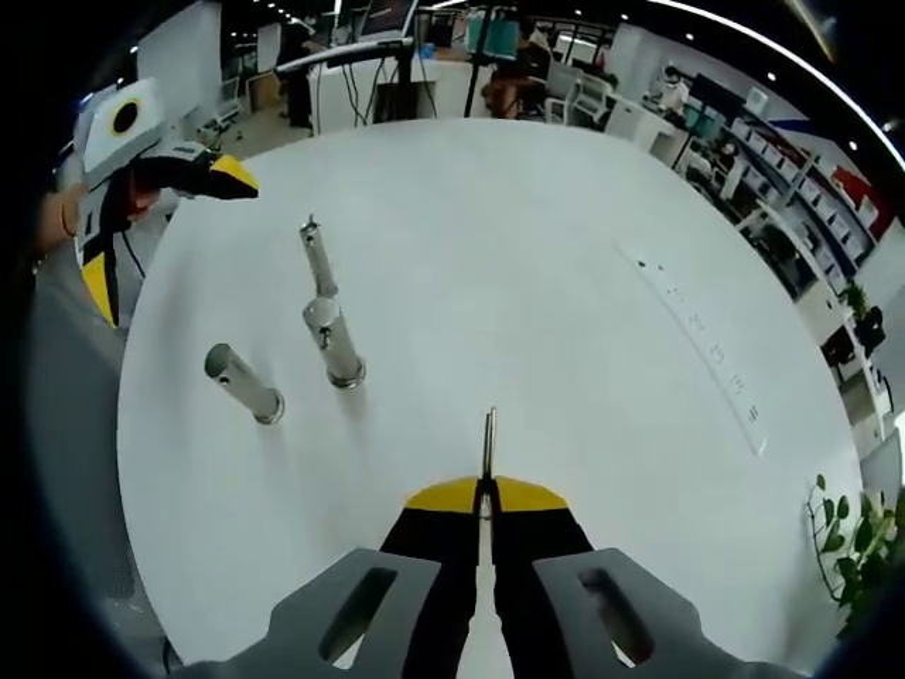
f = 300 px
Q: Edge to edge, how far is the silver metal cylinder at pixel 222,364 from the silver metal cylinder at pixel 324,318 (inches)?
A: 1.5
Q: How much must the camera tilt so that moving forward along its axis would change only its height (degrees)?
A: 33
